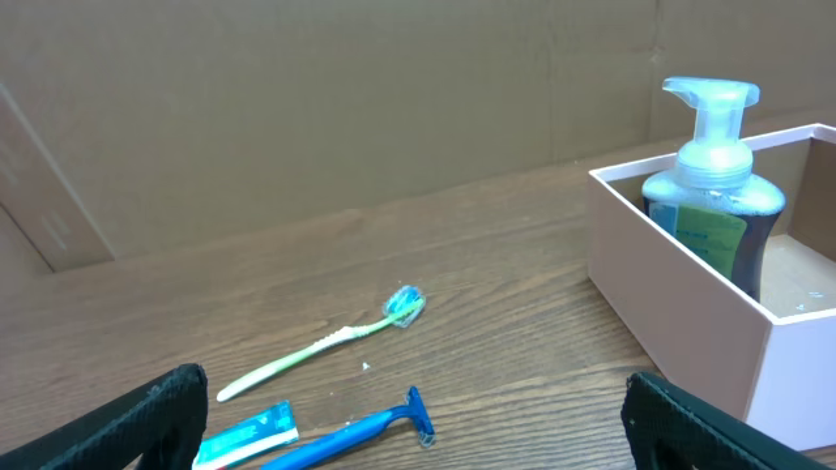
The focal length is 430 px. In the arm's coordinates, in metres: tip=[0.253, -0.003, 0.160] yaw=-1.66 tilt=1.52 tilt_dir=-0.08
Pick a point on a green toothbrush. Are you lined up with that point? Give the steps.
Green toothbrush: at (405, 304)
Going straight down, the gripper lands: below the image
Offset right in the image ~ -0.042 m
Offset up in the image ~ 0.241 m
Image right, in the arm's axes = (cos(yaw), sin(yaw)) = (cos(-1.66), sin(-1.66)) = (-0.089, -0.996)
Image up, in the arm's axes = (-sin(yaw), cos(yaw)) = (0.996, -0.089)
Move = offset right * image right + offset up * image up = -0.042 * (-0.089, -0.996) + 0.241 * (0.996, -0.089) = (0.244, 0.020) m
New position = tip + move = (0.253, -0.003) + (0.244, 0.020) = (0.497, 0.017) m
Distance to move = sqrt(0.244**2 + 0.020**2) = 0.245 m
Lined up (within 0.02 m)? 0.245 >= 0.02, so no
